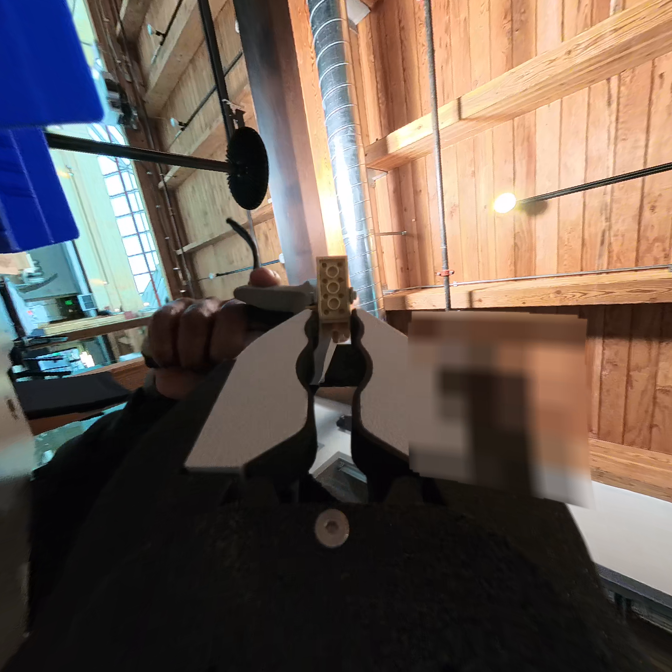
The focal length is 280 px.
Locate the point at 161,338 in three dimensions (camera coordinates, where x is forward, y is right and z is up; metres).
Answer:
(0.193, -0.120, -0.002)

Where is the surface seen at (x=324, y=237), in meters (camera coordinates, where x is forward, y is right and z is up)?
(2.692, -0.109, 0.937)

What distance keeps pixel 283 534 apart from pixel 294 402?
0.111ft

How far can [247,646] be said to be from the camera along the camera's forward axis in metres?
0.037

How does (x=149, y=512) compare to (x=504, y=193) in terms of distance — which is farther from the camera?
(x=504, y=193)

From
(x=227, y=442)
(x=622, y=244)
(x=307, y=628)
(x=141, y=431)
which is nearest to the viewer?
(x=307, y=628)

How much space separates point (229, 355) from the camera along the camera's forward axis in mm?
195

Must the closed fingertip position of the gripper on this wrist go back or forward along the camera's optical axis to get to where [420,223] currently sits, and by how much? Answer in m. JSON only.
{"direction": "forward", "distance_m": 2.431}

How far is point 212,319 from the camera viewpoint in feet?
0.655

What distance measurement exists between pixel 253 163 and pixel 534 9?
1.999 meters

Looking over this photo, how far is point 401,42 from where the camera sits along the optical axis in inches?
89.71

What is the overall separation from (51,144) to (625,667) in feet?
5.386

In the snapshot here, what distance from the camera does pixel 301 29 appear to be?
2.258 metres

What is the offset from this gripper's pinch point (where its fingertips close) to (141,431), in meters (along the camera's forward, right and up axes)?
(0.098, -0.165, -0.092)

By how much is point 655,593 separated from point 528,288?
5.023ft

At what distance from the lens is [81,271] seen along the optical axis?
15.576 ft

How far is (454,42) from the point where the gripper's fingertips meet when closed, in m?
2.958

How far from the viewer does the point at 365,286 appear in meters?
2.195

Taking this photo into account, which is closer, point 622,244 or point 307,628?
point 307,628

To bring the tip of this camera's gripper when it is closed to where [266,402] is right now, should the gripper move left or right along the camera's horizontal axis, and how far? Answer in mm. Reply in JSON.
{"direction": "left", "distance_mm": 19}

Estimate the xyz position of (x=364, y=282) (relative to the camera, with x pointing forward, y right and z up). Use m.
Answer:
(2.191, 0.222, 0.415)

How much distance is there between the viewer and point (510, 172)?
2.023m

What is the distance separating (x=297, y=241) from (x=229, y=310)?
238.5 centimetres

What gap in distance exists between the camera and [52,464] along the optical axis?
0.264 meters

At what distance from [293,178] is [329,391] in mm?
2562

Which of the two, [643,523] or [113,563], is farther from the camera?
[643,523]

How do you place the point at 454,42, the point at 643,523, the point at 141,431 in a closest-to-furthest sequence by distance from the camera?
the point at 141,431 → the point at 643,523 → the point at 454,42
